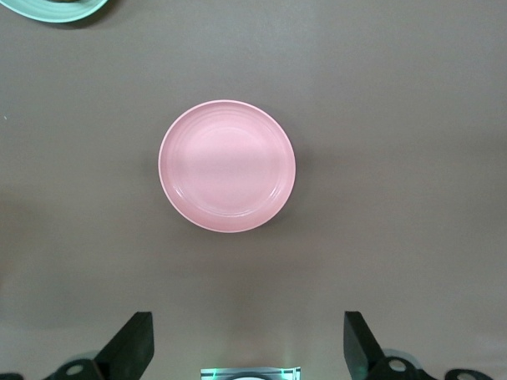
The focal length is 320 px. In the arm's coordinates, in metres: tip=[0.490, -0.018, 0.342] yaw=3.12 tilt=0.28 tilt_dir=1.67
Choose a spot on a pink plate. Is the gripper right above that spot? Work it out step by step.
Pink plate: pixel (227, 161)
Going straight down, the gripper lands at: (254, 157)
Gap right in the image ≈ -0.040 m
Gap up in the image ≈ -0.005 m
Image right, in the arm's axes = (cos(yaw), sin(yaw)) = (cos(3.12), sin(3.12)) = (-1.000, 0.022)
Image up, in the arm's axes = (-sin(yaw), cos(yaw)) = (-0.022, -1.000)
Move = gap right · image right + gap up · image up = -0.040 · (-1.000, 0.022) + (-0.005) · (-0.022, -1.000) = (0.040, 0.004) m
Goal = tip + move = (0.490, -0.018) + (0.040, 0.004) = (0.530, -0.014) m
Distance to move = √(0.040² + 0.004²) = 0.040 m
Lined up (within 0.02 m)? 0.040 ≥ 0.02, so no
